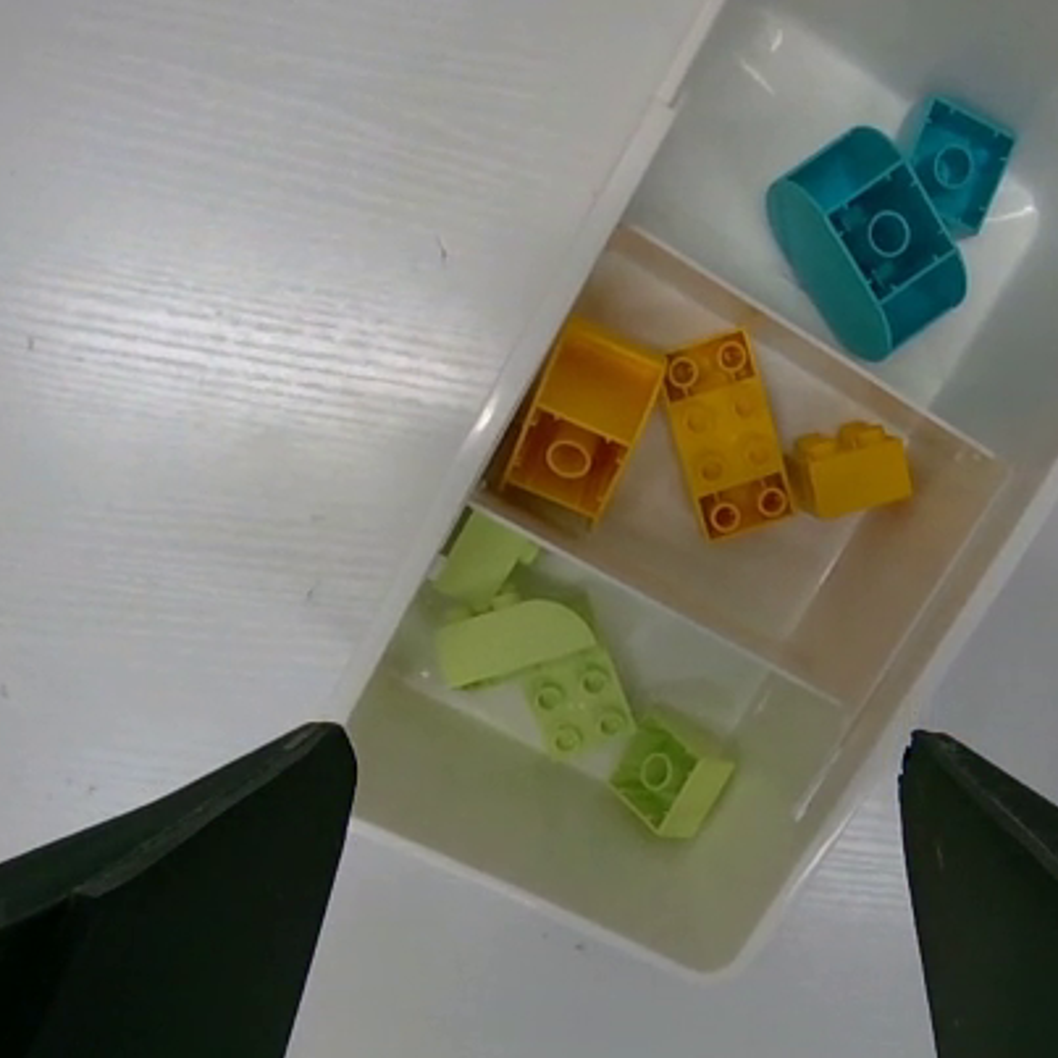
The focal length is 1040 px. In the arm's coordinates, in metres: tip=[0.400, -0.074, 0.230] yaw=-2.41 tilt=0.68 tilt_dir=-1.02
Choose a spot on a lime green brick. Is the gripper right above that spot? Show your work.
Lime green brick: pixel (670, 778)
Spot straight below the gripper: (549, 558)
Offset right in the image ≈ 0.039 m
Offset up in the image ≈ -0.073 m
Image right, in the arm's axes = (cos(yaw), sin(yaw)) = (cos(-2.41), sin(-2.41)) = (-0.744, -0.668)
Image up, in the arm's axes = (-sin(yaw), cos(yaw)) = (0.668, -0.744)
Move = offset right × image right + offset up × image up = 0.039 × (-0.744, -0.668) + (-0.073) × (0.668, -0.744) = (-0.078, 0.028) m
Goal = tip + move = (0.400, -0.074) + (-0.078, 0.028) = (0.322, -0.046) m
Length of the move = √((-0.078)² + 0.028²) = 0.083 m
Lined up (within 0.02 m)? 0.083 ≥ 0.02, so no
